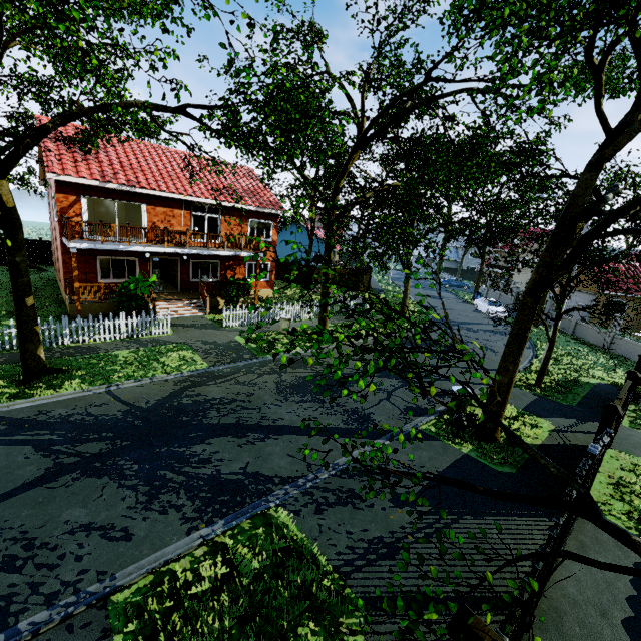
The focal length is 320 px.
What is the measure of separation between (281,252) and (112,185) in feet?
86.4

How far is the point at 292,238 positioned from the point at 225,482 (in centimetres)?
3725

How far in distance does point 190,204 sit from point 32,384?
43.9 feet

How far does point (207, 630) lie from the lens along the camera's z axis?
452 cm

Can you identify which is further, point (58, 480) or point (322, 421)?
point (322, 421)

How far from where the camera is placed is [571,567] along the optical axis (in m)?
6.00

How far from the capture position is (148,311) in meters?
18.0

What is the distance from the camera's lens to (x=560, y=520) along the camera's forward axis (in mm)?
3693

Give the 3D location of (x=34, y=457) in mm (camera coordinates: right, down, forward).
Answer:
(-6514, 3114, 7301)

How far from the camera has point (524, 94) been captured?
6008 millimetres

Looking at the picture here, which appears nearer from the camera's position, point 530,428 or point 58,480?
point 58,480

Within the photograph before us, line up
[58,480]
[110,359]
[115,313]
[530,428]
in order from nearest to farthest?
[58,480] < [530,428] < [110,359] < [115,313]

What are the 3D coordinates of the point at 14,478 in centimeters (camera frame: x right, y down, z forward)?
(-638, 329, 668)

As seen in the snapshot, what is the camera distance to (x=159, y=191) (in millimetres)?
17969

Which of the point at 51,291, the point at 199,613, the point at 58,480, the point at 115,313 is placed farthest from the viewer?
the point at 51,291

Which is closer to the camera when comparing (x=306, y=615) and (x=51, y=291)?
(x=306, y=615)

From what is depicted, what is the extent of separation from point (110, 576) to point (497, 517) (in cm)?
744

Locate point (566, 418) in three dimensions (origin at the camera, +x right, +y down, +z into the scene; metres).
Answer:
(9.06, 3.60, 11.81)

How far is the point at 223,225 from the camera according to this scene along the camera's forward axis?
70.5ft

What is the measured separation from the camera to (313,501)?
6977mm

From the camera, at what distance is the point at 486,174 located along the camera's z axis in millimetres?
10008

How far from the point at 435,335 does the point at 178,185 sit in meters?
18.6

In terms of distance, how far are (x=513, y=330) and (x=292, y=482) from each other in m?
7.23
